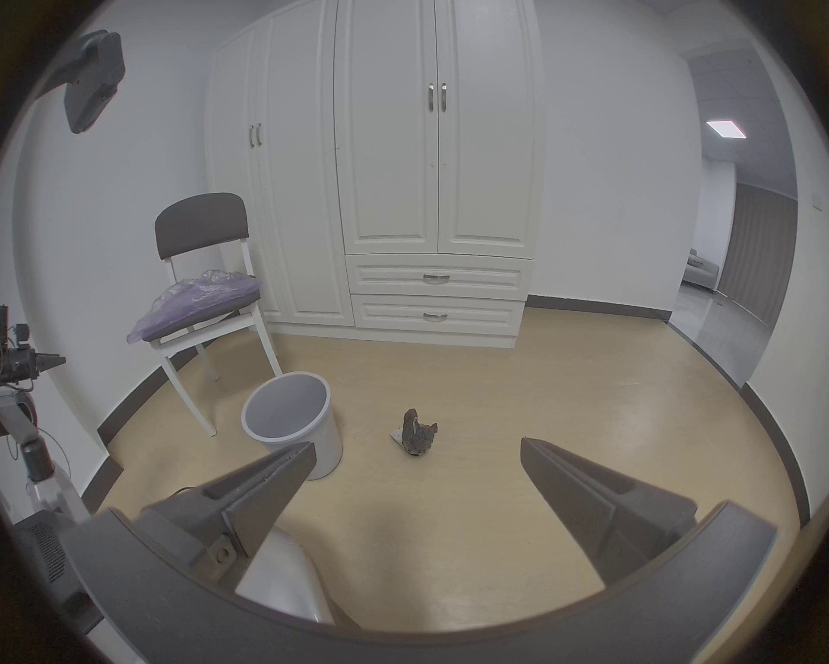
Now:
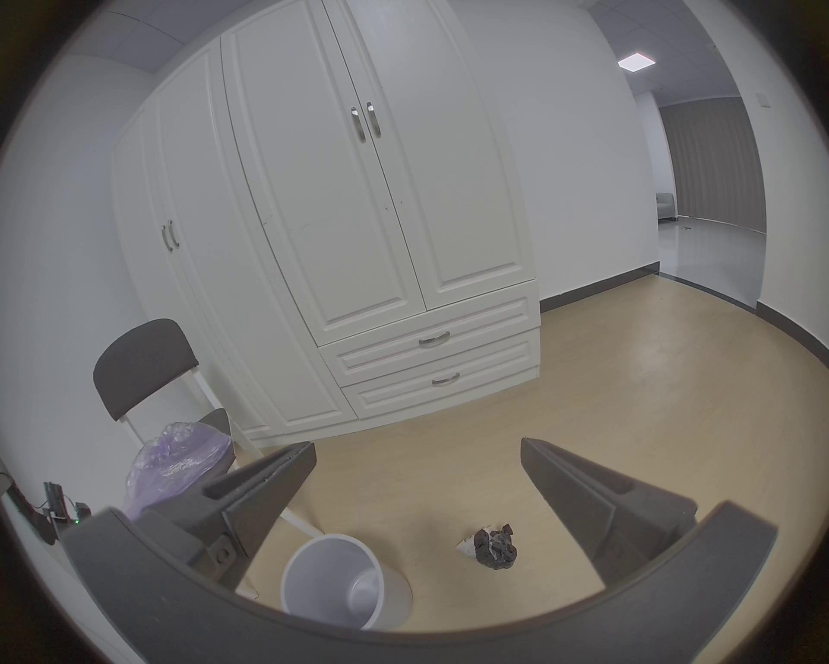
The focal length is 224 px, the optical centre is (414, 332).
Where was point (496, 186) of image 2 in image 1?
[522, 176]
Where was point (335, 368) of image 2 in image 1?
[352, 276]
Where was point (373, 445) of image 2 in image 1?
[359, 351]
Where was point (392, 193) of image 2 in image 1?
[440, 155]
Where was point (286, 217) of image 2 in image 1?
[356, 149]
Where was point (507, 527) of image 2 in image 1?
[434, 425]
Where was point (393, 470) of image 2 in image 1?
[368, 371]
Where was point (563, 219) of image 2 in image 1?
[589, 233]
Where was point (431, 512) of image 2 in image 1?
[383, 406]
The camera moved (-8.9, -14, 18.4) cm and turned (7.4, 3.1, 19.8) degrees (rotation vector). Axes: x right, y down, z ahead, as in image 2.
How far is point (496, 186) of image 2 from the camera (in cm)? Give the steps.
Same point in image 1: (522, 176)
Lens distortion: too large to triangulate
Depth: about 57.8 cm
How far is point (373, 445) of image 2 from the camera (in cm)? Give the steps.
Same point in image 1: (359, 351)
Lens distortion: too large to triangulate
Depth: about 85.3 cm
